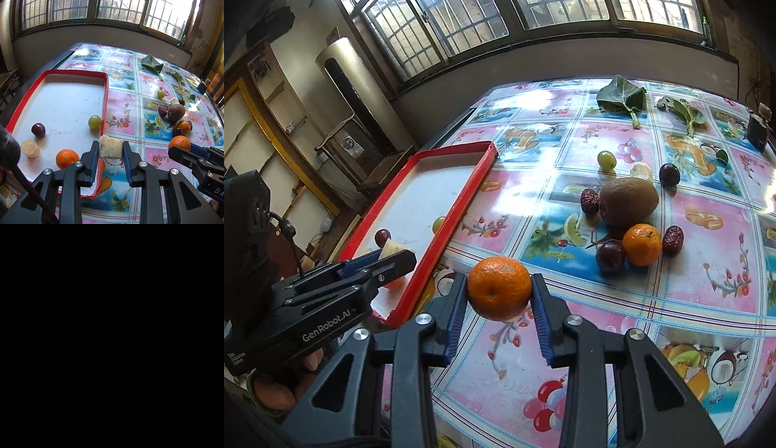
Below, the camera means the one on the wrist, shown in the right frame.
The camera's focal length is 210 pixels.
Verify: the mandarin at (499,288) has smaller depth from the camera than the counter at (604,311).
yes
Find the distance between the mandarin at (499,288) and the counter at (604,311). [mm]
around 100 mm
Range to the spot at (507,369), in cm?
around 14.4 cm
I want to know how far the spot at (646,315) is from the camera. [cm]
around 12.8 cm
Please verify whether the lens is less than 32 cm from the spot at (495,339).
yes
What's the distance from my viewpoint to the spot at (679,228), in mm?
around 138 mm
